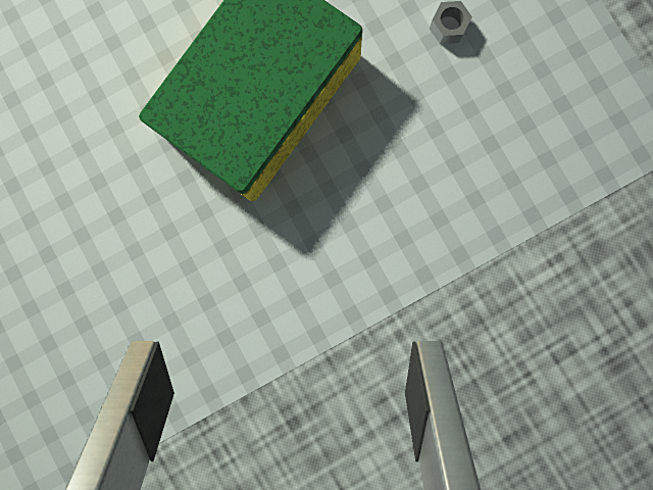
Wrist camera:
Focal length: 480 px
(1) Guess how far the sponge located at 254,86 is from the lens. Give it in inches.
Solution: 9.7 inches.
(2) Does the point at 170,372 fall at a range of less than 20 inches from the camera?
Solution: Yep.
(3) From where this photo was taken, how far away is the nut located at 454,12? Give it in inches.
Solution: 10.7 inches.
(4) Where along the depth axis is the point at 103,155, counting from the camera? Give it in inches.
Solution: 11.1 inches.
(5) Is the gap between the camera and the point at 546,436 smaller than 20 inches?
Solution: Yep.
